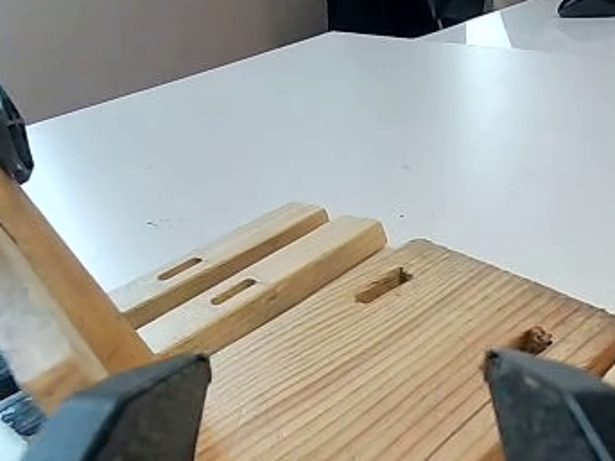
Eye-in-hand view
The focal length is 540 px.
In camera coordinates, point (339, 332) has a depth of 22.6 cm.
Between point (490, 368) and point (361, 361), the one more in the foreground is point (490, 368).
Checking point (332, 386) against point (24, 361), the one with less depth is point (24, 361).
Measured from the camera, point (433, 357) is 19.8 cm away.
